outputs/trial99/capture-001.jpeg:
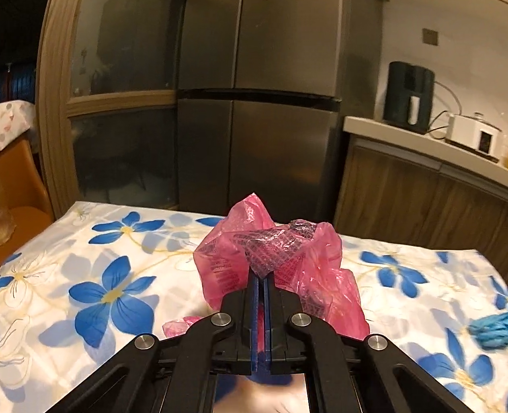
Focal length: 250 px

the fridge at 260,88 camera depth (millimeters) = 712
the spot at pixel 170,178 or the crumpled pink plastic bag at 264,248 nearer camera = crumpled pink plastic bag at 264,248
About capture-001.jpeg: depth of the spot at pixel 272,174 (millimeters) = 793
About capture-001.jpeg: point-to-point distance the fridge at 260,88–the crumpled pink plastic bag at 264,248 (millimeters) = 717
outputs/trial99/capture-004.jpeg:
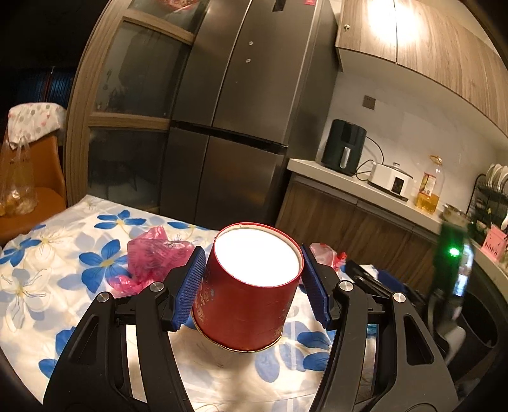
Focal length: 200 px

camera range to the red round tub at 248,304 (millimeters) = 82
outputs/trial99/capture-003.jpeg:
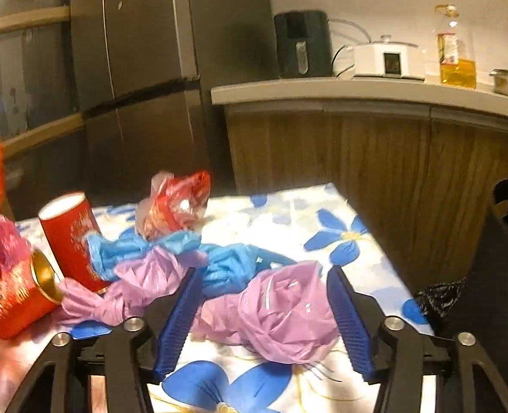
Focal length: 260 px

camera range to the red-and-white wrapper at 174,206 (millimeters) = 272
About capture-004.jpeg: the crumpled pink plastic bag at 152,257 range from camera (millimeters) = 175
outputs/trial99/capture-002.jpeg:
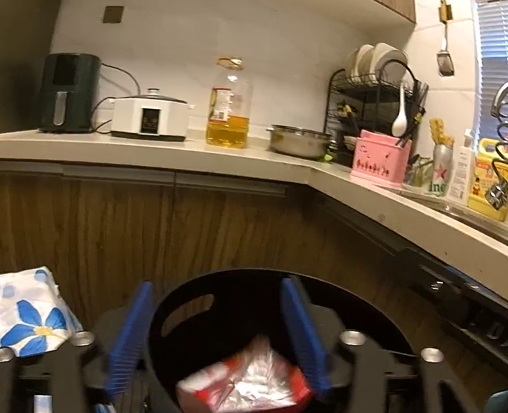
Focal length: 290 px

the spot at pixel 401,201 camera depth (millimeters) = 425
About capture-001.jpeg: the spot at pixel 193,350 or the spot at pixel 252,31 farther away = spot at pixel 252,31
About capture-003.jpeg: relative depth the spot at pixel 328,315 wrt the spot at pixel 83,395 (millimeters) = 96
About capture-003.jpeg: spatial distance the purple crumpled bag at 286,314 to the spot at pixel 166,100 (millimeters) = 743
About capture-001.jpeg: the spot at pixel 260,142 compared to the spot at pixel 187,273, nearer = spot at pixel 187,273
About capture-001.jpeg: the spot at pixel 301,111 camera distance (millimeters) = 664
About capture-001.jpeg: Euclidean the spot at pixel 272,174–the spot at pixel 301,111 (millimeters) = 226
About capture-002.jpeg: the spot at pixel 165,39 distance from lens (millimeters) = 1024
